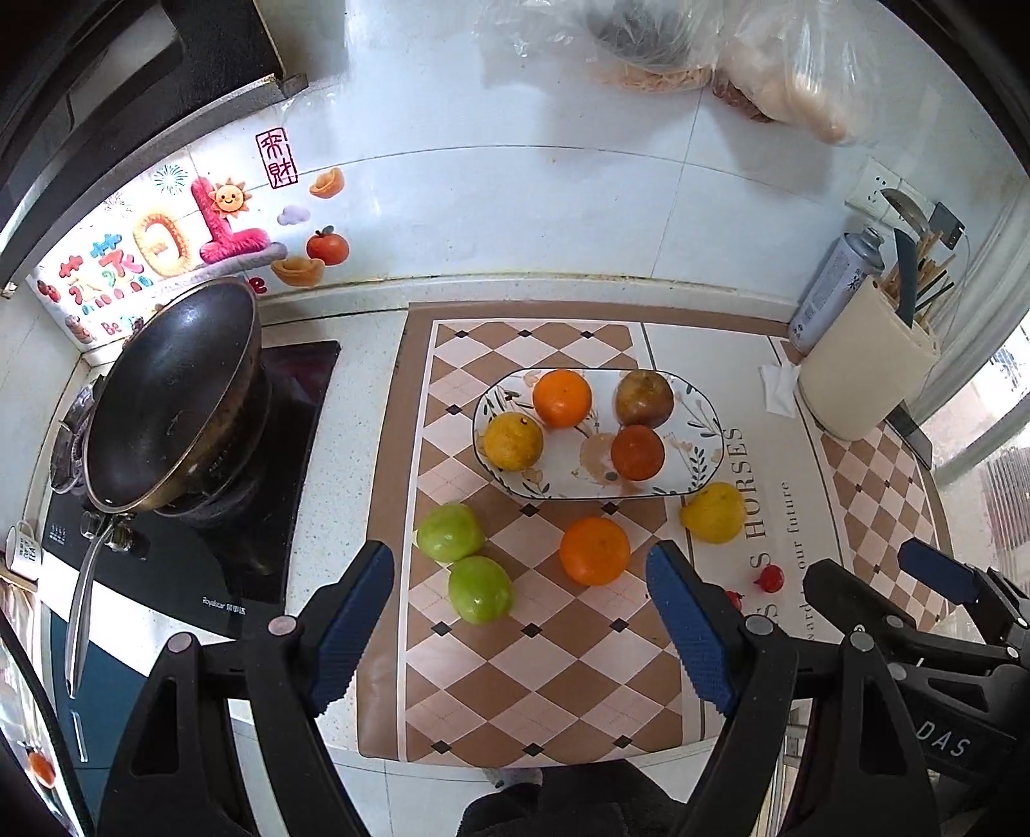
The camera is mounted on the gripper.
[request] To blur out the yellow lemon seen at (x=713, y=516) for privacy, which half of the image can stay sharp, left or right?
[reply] left
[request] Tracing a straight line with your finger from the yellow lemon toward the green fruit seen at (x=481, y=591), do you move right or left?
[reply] left
